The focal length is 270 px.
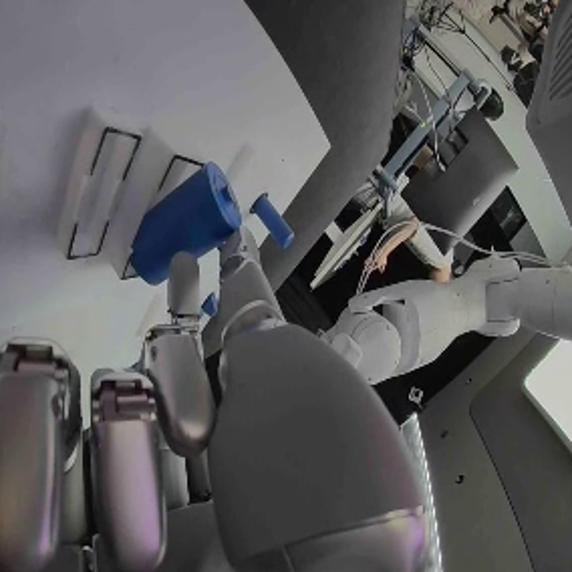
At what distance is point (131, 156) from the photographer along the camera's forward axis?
101mm

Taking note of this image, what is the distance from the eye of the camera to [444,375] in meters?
2.66

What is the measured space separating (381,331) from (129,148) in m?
0.35

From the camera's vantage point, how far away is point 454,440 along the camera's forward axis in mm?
2094

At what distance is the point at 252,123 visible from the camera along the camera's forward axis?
0.589 ft

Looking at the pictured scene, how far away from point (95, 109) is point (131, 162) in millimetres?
25

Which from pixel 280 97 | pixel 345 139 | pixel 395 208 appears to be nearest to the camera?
pixel 280 97

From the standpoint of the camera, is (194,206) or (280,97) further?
(280,97)

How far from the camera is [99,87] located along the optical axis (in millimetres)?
79

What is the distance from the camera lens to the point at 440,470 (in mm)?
1988

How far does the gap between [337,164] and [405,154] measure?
101.8 cm

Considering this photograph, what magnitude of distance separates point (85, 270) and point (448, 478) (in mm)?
2602

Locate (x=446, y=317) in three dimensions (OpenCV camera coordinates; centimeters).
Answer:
(26.2, 3.2, 40.9)

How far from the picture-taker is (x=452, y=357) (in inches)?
102.99

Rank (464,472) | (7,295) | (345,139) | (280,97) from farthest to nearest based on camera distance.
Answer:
(464,472) > (345,139) > (280,97) > (7,295)

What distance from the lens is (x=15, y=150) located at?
0.06 metres

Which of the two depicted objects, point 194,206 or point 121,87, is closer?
point 121,87

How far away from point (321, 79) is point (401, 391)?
3019 millimetres

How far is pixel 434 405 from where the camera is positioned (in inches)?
103.64

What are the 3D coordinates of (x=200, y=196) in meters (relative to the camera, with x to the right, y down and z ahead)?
(-0.038, -0.034, 0.119)

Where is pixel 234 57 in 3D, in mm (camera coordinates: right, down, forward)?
(-22, -99, 128)

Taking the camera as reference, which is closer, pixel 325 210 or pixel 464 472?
pixel 325 210

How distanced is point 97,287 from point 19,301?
0.185ft
